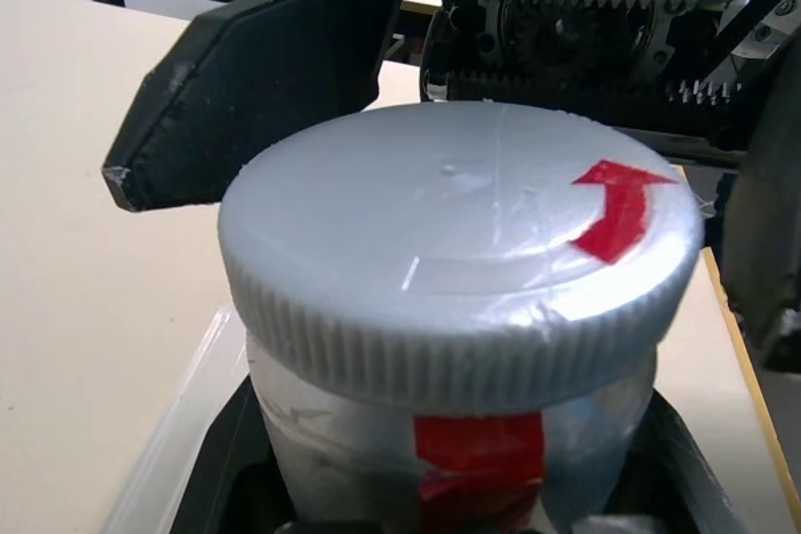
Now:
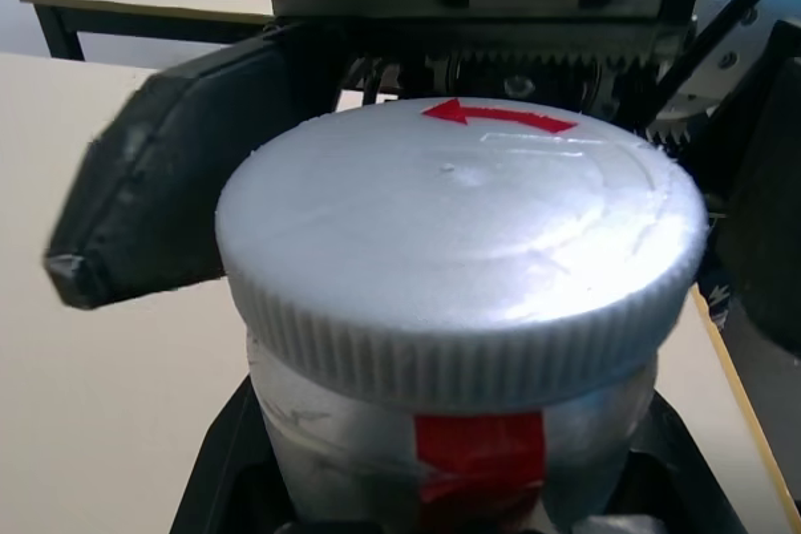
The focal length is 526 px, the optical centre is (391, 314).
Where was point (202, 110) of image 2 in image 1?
moved
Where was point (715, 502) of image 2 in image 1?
on the gripper
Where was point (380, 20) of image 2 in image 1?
out of view
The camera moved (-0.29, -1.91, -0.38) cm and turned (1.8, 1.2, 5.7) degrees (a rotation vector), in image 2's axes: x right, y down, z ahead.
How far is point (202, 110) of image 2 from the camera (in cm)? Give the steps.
In image 1: it moved, so can't triangulate
Depth by eye ≈ 8.1 cm
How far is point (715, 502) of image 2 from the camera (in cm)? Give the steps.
In image 1: it moves with the camera, so can't triangulate
Depth by eye ≈ 6.7 cm
